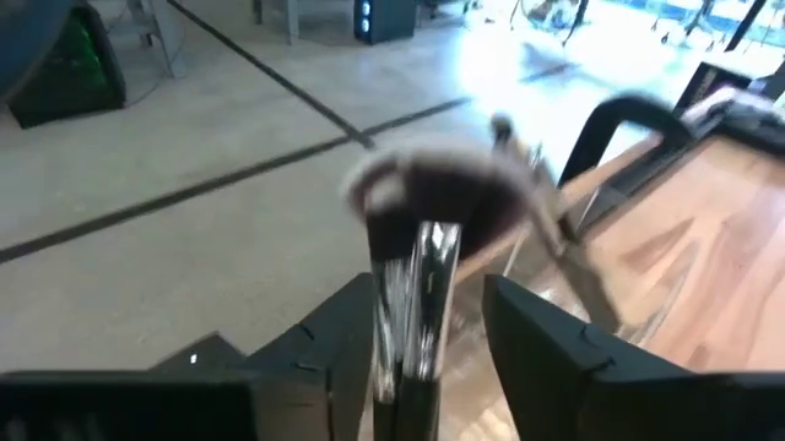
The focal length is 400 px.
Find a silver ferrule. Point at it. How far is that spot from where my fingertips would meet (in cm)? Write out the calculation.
Where the fingertips would meet: pixel (431, 293), depth ≈ 11.0 cm
Silver ferrule: pixel (437, 245), depth ≈ 12.3 cm
Ahead = object depth − fingertip depth = 12.3 − 11.0 = 1.3 cm
Right of the fingertips ≈ 0.3 cm
Down from the fingertips ≈ -1.2 cm
Distance = √(ahead² + right² + down²) = √(1.3² + 0.3² + (-1.2)²) = 1.8 cm
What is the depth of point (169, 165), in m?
1.717
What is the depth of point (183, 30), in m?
2.977
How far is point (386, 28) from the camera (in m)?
3.046
